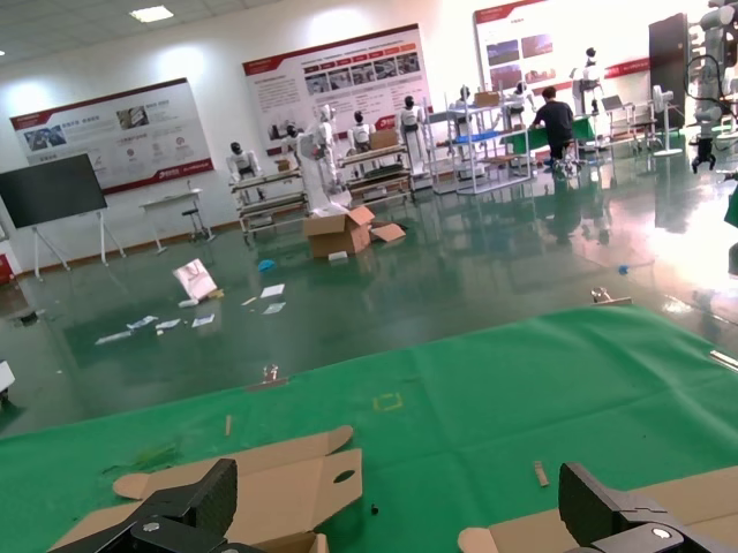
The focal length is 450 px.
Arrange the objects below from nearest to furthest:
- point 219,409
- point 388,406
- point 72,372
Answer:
point 388,406
point 219,409
point 72,372

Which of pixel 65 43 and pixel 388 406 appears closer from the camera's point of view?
pixel 388 406

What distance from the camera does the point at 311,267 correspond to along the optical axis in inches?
163.92

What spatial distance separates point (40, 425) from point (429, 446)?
2586mm

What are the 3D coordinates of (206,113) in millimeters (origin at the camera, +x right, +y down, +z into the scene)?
(-2264, -2286, 6185)

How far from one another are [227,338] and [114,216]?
14.646 ft

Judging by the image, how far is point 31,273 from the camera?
20.809 ft

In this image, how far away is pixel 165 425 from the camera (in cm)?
68.8

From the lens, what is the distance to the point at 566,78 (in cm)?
611.3

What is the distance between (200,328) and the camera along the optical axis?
3229 mm

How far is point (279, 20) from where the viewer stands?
19.752 ft

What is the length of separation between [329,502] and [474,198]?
221.70 inches

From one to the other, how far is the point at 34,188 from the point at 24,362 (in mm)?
3679

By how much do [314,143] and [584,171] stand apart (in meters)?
3.559

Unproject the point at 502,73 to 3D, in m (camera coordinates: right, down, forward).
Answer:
(1.775, -2.806, 6.102)

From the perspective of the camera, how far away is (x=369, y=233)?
14.717ft

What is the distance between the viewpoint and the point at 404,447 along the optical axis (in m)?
0.530

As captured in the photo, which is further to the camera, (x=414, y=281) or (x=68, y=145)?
(x=68, y=145)

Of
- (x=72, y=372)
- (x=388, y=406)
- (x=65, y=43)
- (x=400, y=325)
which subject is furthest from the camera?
(x=65, y=43)

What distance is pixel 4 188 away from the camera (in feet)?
18.910

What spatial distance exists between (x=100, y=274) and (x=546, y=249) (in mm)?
5278

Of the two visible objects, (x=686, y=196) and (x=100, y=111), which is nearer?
(x=686, y=196)

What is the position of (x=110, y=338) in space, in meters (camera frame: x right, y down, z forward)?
(-1.975, 0.445, 3.389)
